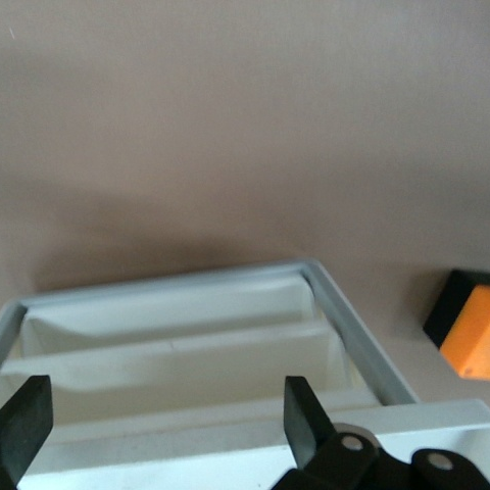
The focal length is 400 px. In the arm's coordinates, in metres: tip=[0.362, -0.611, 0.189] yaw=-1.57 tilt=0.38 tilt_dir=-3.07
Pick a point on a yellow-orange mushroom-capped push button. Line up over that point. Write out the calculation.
Yellow-orange mushroom-capped push button: at (472, 321)
Going straight down, the gripper lands at: (173, 219)
Offset right in the image ~ 0.258 m
Offset up in the image ~ -0.084 m
Image right, in the arm's axes = (cos(yaw), sin(yaw)) = (cos(-1.57), sin(-1.57)) = (0.001, -1.000)
Image up, in the arm's axes = (-sin(yaw), cos(yaw)) = (1.000, 0.001)
Move = offset right * image right + offset up * image up = 0.258 * (0.001, -1.000) + (-0.084) * (1.000, 0.001) = (-0.084, -0.258) m
Goal = tip + move = (0.362, -0.611) + (-0.084, -0.258) = (0.278, -0.869) m
Distance to move = sqrt((-0.084)**2 + (-0.258)**2) = 0.271 m
Lined up before moving (within 0.02 m)? 0.271 >= 0.02, so no
